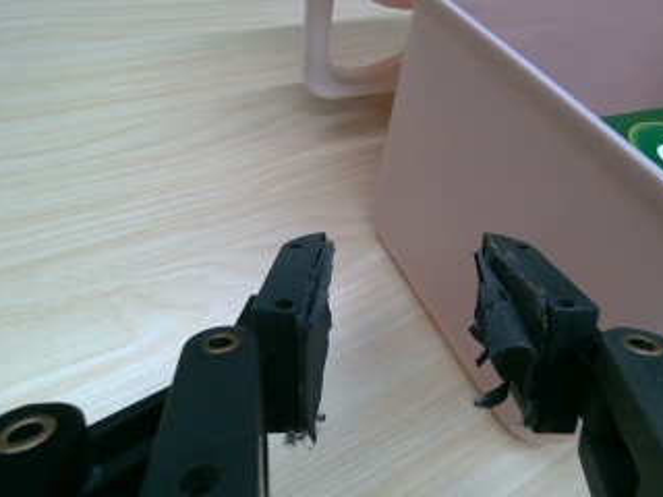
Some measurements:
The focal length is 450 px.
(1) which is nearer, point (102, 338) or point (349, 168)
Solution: point (102, 338)
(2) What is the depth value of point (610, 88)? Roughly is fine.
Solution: 25 cm
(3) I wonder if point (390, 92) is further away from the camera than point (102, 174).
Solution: yes
